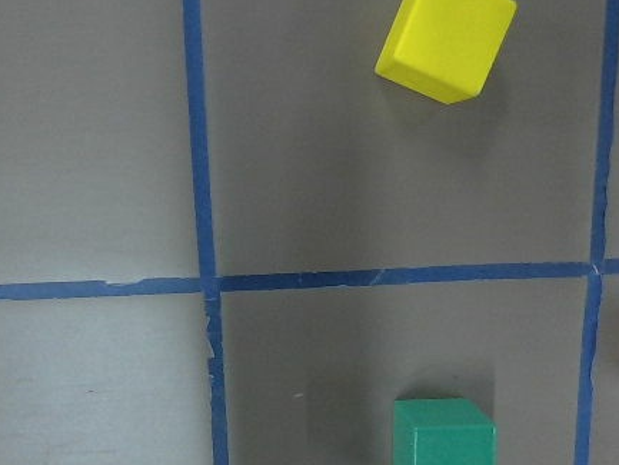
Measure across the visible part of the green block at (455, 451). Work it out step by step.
Real span ≈ 6.2 cm
Endpoints: (393, 451), (495, 451)
Span in the image = 495 − 393 = 102 px
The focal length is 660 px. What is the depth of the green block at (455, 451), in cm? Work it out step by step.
Depth = focal length × real span / span in the image = 660 × 6.2 / 102 = 40.1 cm
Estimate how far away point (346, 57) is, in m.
0.381
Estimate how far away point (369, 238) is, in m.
0.403
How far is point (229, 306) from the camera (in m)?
0.408
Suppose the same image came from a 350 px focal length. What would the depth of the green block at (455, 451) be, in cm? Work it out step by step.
Depth = focal length × real span / span in the image = 350 × 6.2 / 102 = 21.3 cm
